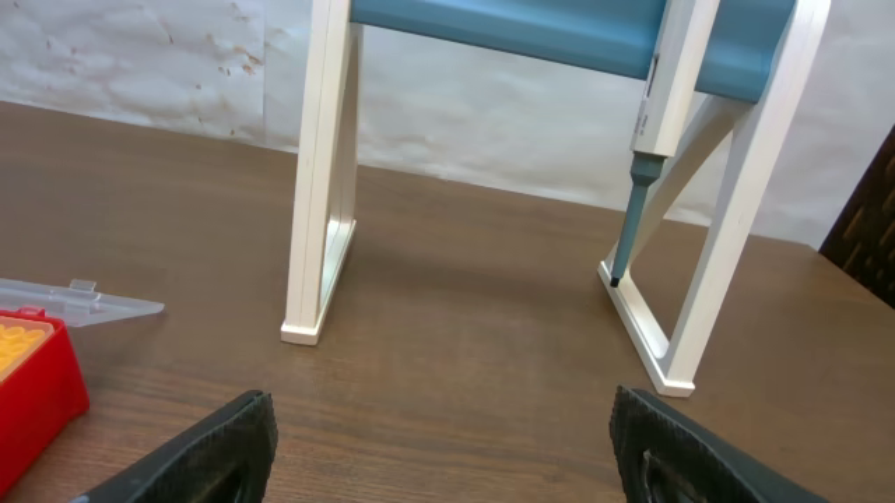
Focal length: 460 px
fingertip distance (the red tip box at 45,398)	244 millimeters
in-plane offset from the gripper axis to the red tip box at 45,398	left: 203 millimeters and down: 96 millimeters
